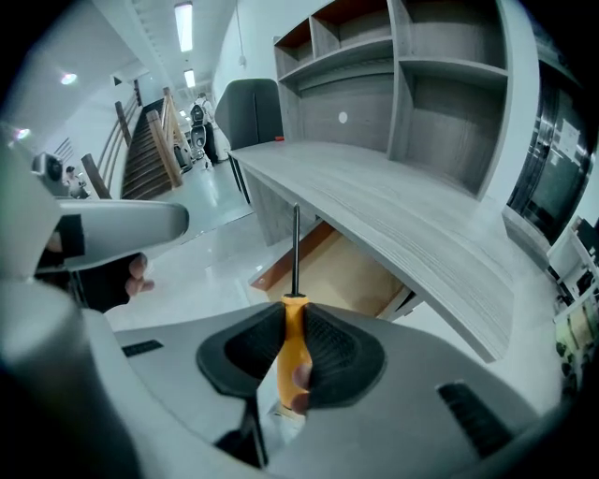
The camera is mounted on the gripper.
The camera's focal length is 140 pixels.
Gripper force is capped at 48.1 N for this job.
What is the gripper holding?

A screwdriver with an orange-yellow handle

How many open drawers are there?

There is one open drawer.

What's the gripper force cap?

48.1 N

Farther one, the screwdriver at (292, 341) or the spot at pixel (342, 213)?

The spot at pixel (342, 213).

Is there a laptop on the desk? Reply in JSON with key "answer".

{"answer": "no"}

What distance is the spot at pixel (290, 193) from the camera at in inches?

8.2 inches.

